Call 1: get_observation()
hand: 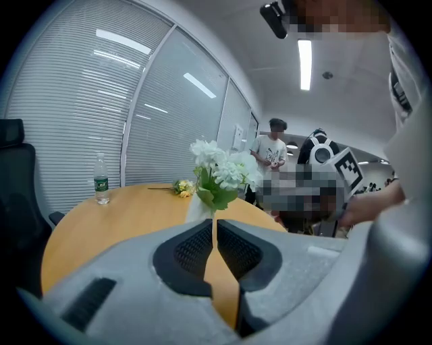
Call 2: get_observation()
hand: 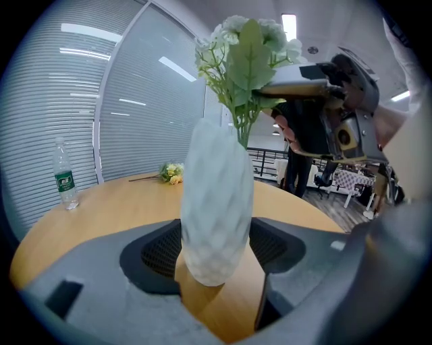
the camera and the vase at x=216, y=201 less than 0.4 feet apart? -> Yes
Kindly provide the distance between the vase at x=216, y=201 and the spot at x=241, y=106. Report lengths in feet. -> ~0.3 feet
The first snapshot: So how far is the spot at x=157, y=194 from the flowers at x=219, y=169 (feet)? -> ~1.9 feet
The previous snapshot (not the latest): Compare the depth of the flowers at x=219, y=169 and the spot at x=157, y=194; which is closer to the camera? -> The flowers at x=219, y=169
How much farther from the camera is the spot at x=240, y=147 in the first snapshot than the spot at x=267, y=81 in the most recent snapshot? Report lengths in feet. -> 6.9 feet
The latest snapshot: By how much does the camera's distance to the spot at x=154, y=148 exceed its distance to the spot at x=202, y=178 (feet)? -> ~2.3 feet
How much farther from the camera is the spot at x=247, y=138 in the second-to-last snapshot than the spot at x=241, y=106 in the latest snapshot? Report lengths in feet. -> 7.6 feet
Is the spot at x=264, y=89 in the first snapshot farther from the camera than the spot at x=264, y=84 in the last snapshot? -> Yes
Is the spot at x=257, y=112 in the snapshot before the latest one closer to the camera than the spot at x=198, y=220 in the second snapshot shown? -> No
